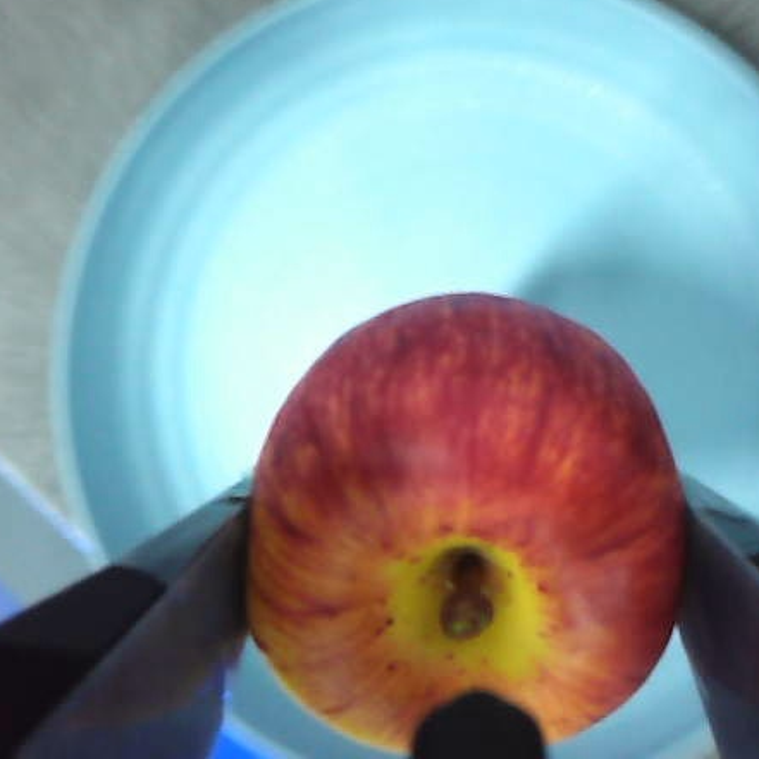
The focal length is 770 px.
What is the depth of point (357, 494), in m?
0.091
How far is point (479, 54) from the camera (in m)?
0.201
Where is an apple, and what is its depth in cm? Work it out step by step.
Pixel: (470, 525)
Opposite edges: (252, 522), (684, 522)
Size in pixels = 684 - 252 = 432 px
Physical size ≈ 5.5 cm
Depth = focal length × physical size / size in pixels = 770 × 5.5 / 432 = 9.8 cm
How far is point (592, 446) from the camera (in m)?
0.093
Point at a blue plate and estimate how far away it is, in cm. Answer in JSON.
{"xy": [431, 126], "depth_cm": 20.9}
